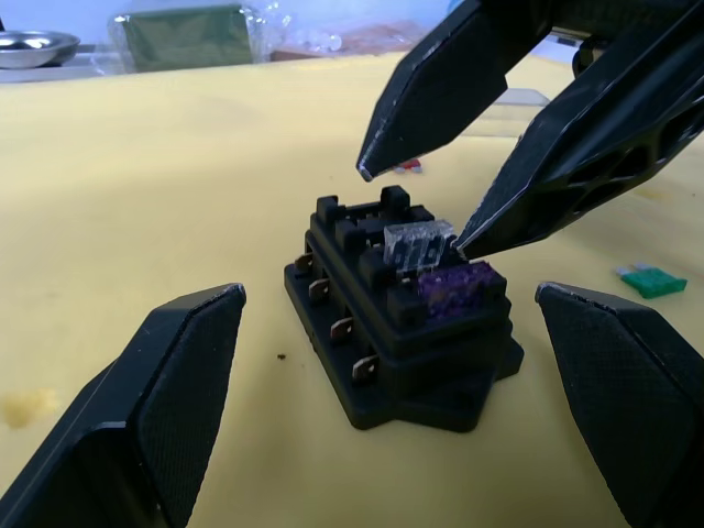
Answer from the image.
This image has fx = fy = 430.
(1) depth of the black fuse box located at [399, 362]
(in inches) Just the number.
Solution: 4.1
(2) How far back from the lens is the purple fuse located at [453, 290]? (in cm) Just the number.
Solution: 10.5
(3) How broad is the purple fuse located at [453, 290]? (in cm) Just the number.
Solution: 1.2
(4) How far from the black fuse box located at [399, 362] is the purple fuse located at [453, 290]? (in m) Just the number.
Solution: 0.022
